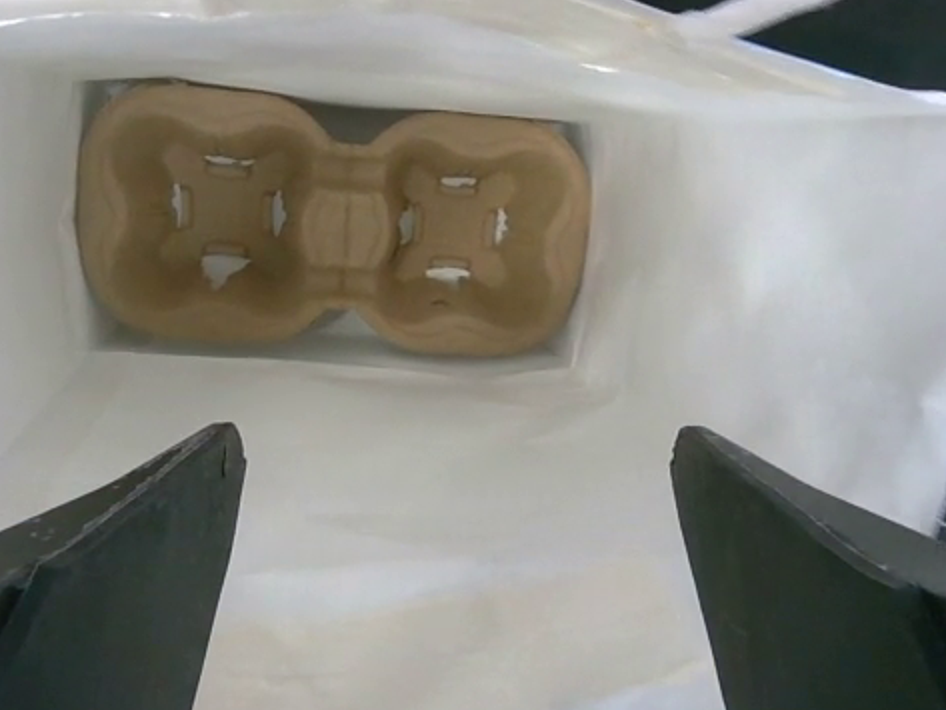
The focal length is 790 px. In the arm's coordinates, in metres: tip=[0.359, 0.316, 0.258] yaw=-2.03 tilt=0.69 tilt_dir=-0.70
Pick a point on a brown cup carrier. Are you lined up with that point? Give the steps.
Brown cup carrier: at (231, 225)
Going straight down, the gripper lands at: (373, 284)
Error right in the image ≈ -0.063 m
Error up in the image ≈ 0.024 m
Image right, in the arm's axes = (cos(yaw), sin(yaw)) = (cos(-2.03), sin(-2.03)) = (-0.443, -0.896)
Image up, in the arm's axes = (-sin(yaw), cos(yaw)) = (0.896, -0.443)
Move = error right × image right + error up × image up = -0.063 × (-0.443, -0.896) + 0.024 × (0.896, -0.443) = (0.049, 0.046) m
Goal = tip + move = (0.359, 0.316) + (0.049, 0.046) = (0.408, 0.362) m
Distance to move = √(0.049² + 0.046²) = 0.067 m
Lined up (within 0.02 m)? 0.067 ≥ 0.02, so no
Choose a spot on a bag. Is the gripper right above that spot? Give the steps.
Bag: at (459, 623)
Going straight down, the gripper lands at: (373, 284)
Error right in the image ≈ 0.005 m
Error up in the image ≈ -0.058 m
Image right, in the arm's axes = (cos(yaw), sin(yaw)) = (cos(-2.03), sin(-2.03)) = (-0.443, -0.896)
Image up, in the arm's axes = (-sin(yaw), cos(yaw)) = (0.896, -0.443)
Move = error right × image right + error up × image up = 0.005 × (-0.443, -0.896) + (-0.058) × (0.896, -0.443) = (-0.054, 0.021) m
Goal = tip + move = (0.359, 0.316) + (-0.054, 0.021) = (0.305, 0.337) m
Distance to move = √((-0.054)² + 0.021²) = 0.058 m
Lined up (within 0.02 m)? 0.058 ≥ 0.02, so no
